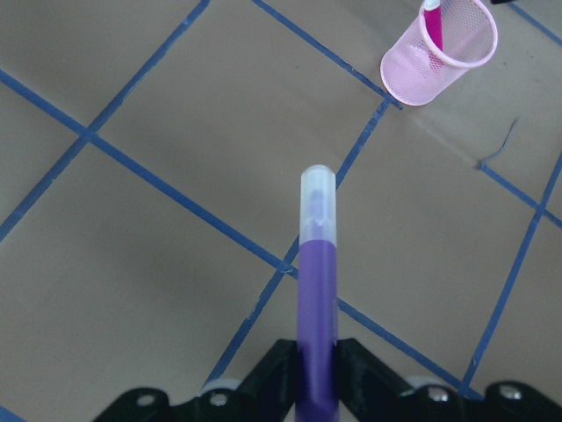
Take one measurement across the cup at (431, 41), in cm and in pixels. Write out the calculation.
Real size ≈ 7.6 cm
Endpoints: (415, 17), (457, 78)
Size in pixels = √((457 − 415)² + (78 − 17)²) = 74 px
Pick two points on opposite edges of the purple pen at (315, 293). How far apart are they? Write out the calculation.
Real size ≈ 1.6 cm
Endpoints: (298, 293), (337, 293)
Size in pixels = 337 − 298 = 39 px
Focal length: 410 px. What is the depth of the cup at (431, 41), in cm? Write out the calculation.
Distance = focal length × real size / size in pixels = 410 × 7.6 / 74 = 42.1 cm
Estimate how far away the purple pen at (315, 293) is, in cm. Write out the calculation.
Distance = focal length × real size / size in pixels = 410 × 1.6 / 39 = 16.8 cm
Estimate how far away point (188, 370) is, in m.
0.386
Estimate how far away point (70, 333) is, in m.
0.371
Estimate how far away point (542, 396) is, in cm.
10.1
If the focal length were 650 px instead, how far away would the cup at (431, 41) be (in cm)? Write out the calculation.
Distance = focal length × real size / size in pixels = 650 × 7.6 / 74 = 66.8 cm
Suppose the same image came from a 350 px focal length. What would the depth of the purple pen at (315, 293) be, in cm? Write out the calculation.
Distance = focal length × real size / size in pixels = 350 × 1.6 / 39 = 14.4 cm
